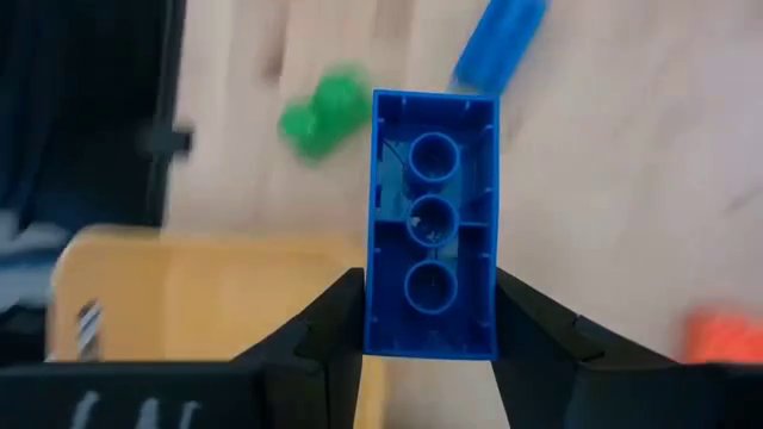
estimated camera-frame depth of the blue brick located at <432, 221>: 0.096 m
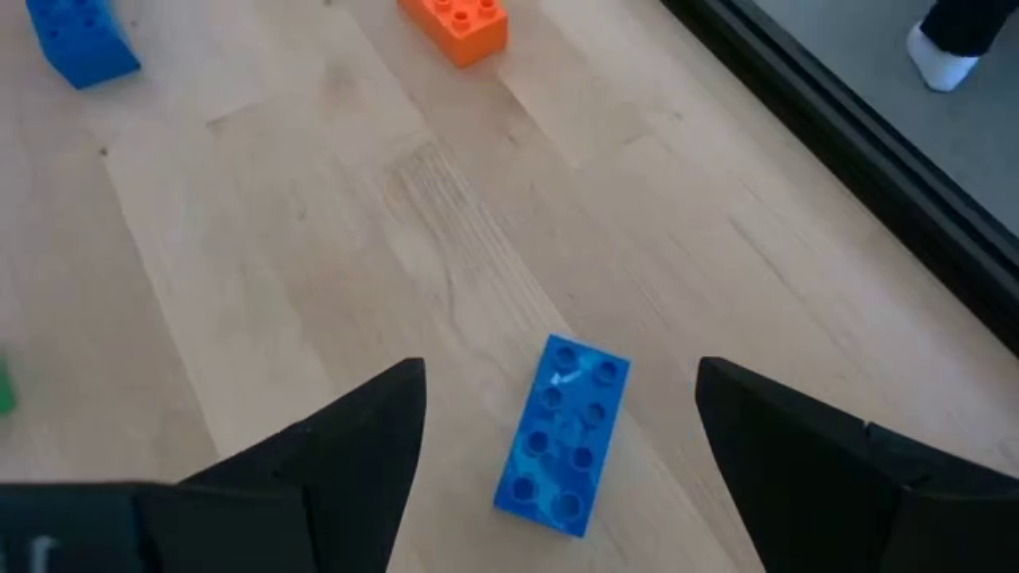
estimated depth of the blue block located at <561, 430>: 0.178 m
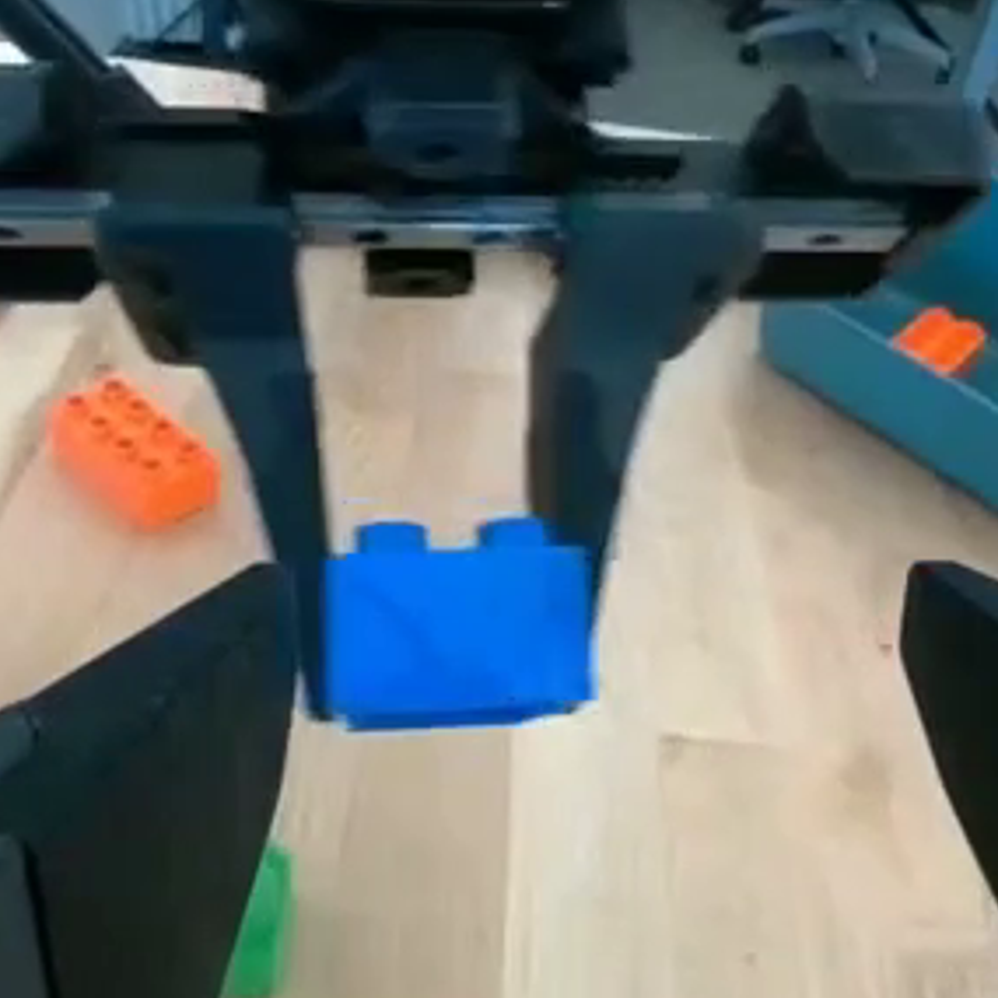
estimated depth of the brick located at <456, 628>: 0.150 m
